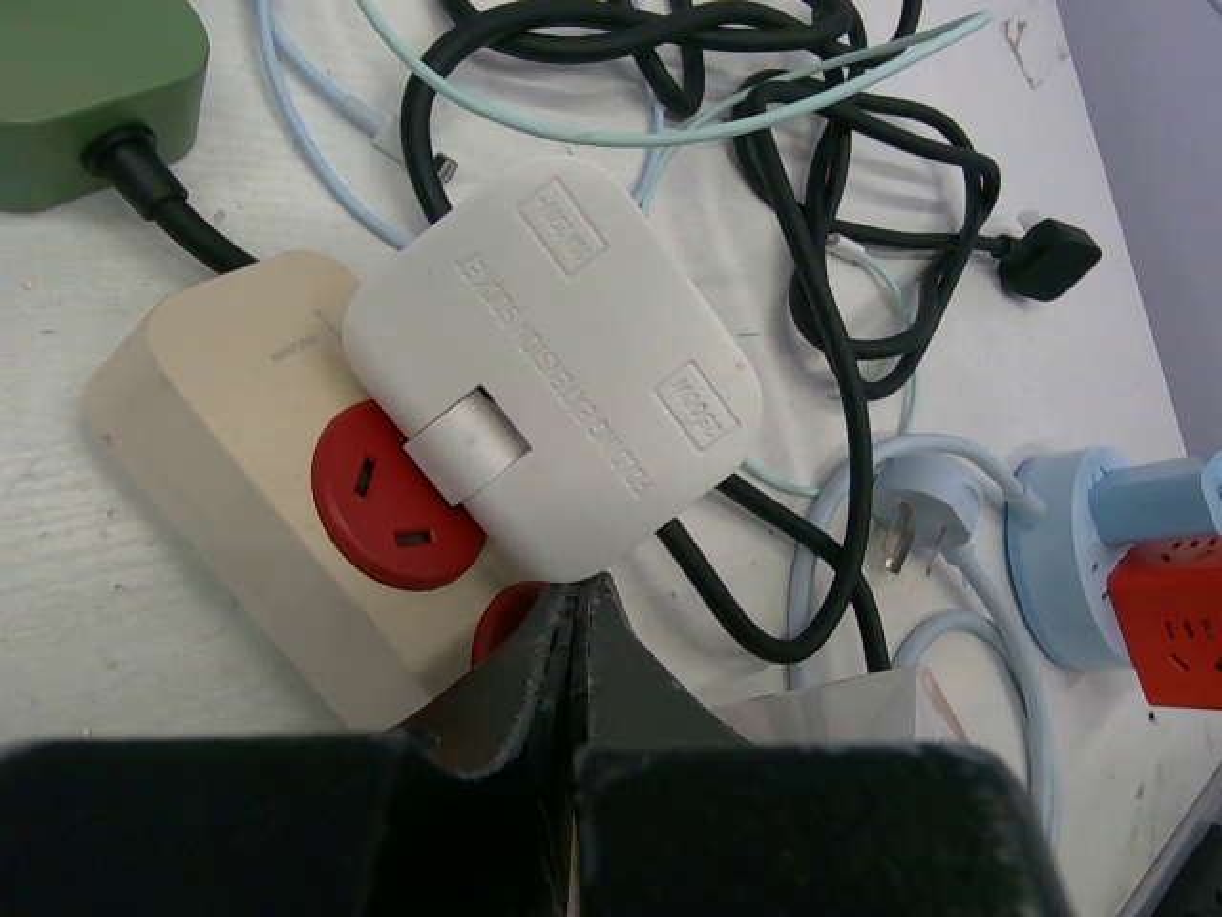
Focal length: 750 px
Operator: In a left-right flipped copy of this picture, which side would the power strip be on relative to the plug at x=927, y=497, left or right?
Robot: right
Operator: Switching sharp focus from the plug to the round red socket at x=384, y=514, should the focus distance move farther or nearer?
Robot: nearer
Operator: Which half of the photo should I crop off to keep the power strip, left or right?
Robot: right
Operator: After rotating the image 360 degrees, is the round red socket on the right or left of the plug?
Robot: left
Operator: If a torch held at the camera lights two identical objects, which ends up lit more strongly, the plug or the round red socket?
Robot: the round red socket
